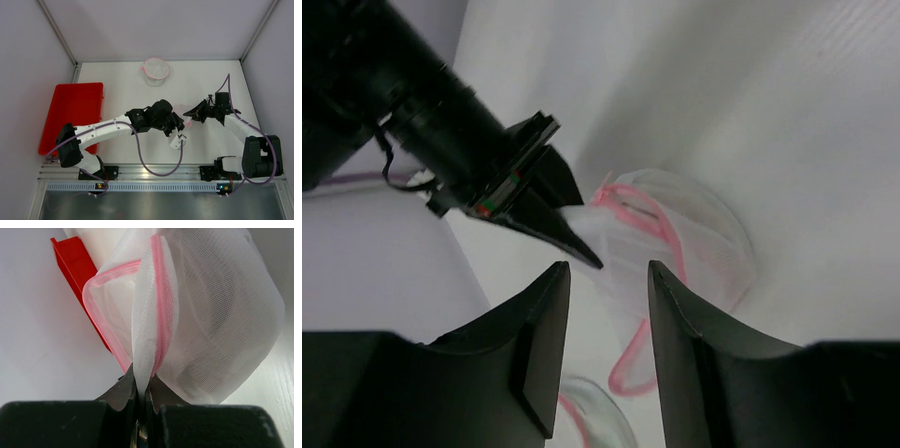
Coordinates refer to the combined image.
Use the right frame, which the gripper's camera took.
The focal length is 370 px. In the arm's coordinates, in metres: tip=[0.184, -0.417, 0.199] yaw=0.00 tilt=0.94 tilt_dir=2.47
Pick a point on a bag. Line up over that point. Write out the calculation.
Bag: at (676, 243)
Where the gripper would land: (793, 192)
Gap right in the picture ≈ -0.029 m
Gap up in the picture ≈ -0.020 m
Picture right, in the arm's axes = (cos(yaw), sin(yaw)) = (cos(0.00), sin(0.00)) = (1.000, 0.000)
Picture up, in the arm's axes = (-sin(yaw), cos(yaw)) = (0.000, 1.000)
Move = gap right · picture right + gap up · picture up = -0.029 · (1.000, 0.000) + (-0.020) · (0.000, 1.000) = (-0.029, -0.020) m
Goal = tip + move = (0.184, -0.417) + (-0.029, -0.020) = (0.155, -0.437) m
Length of the move = √((-0.029)² + (-0.020)²) = 0.035 m
Already lined up (within 0.02 m)? 0.035 ≥ 0.02, so no
